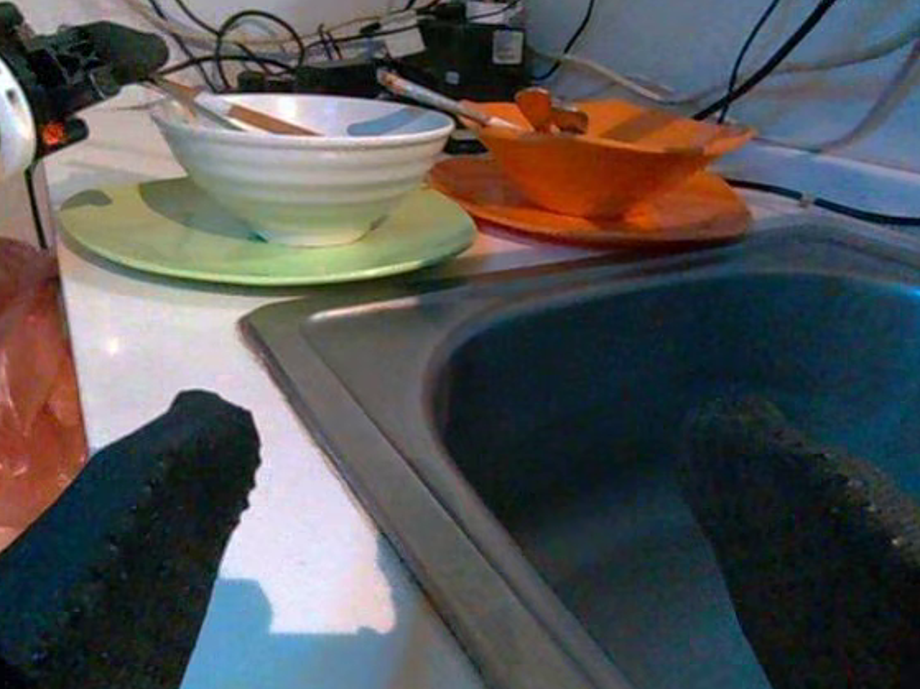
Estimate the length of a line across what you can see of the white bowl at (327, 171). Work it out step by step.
Actual size ≈ 12.6 cm
Opposite edges: (180, 164), (424, 176)
Size in pixels = sqrt((424 - 180)^2 + (176 - 164)^2) = 244 px
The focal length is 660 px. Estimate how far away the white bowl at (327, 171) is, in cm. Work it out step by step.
Depth = focal length * actual size / size in pixels = 660 * 12.6 / 244 = 34.1 cm
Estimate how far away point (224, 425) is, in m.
0.091
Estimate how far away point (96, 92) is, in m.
0.321
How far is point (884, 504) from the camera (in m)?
0.067
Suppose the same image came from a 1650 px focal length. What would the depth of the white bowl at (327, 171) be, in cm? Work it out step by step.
Depth = focal length * actual size / size in pixels = 1650 * 12.6 / 244 = 85.2 cm
